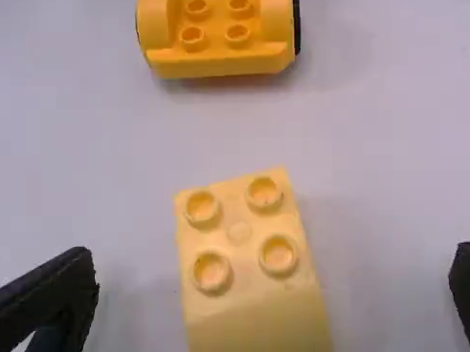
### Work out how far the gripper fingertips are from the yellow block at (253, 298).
0.5in

